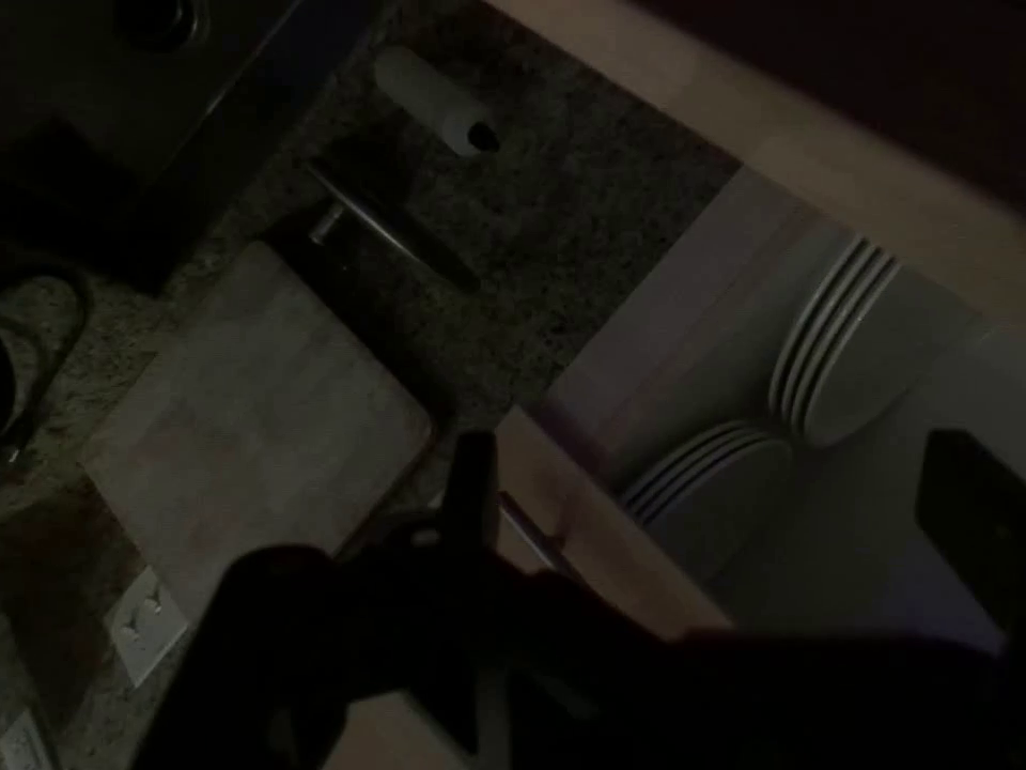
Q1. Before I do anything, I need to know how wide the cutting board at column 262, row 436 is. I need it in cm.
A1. 37.6 cm or so.

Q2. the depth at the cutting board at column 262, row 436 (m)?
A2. The camera is 0.924 m from the cutting board at column 262, row 436.

